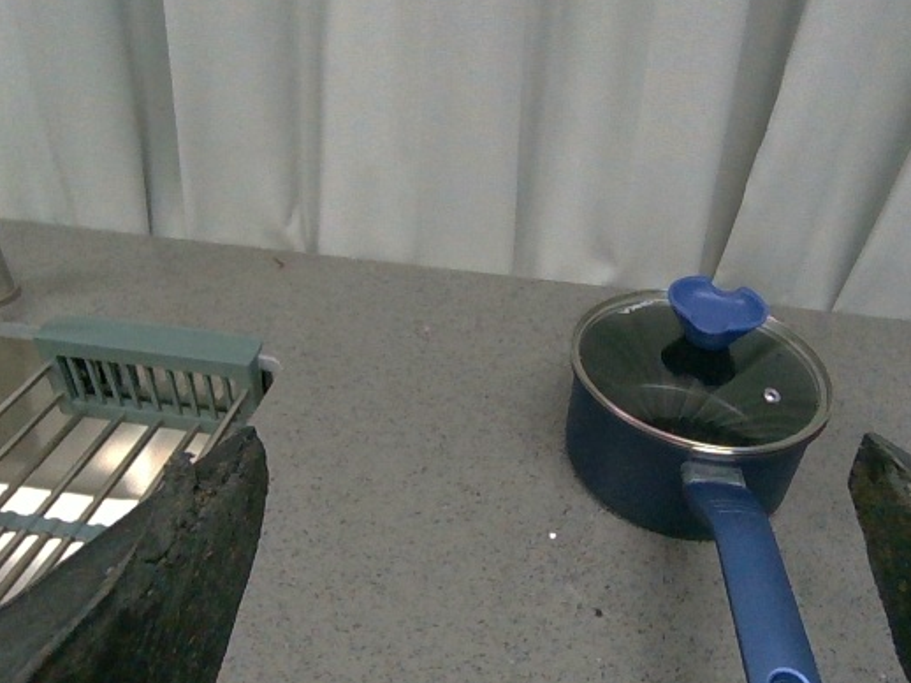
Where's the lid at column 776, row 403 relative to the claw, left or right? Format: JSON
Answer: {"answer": "right"}
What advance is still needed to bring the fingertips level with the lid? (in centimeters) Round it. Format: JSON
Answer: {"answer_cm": 28}
